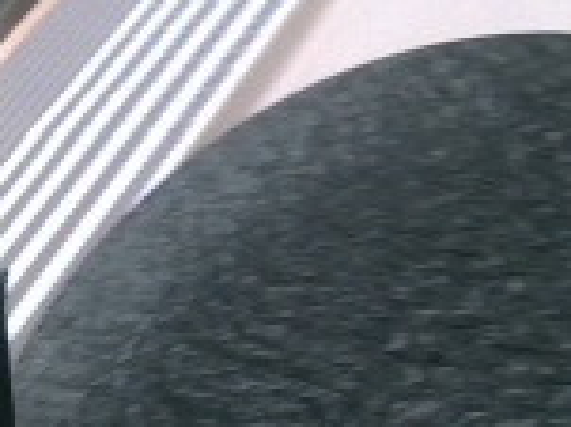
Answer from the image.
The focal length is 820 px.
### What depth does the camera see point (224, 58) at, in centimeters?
34.8 cm

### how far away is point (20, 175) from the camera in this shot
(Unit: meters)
0.371 m

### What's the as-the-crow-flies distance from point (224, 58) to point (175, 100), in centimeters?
2.7 cm

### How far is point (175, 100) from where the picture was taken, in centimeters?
34.5 cm

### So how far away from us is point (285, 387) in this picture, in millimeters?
187 mm

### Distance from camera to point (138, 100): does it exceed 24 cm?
Yes

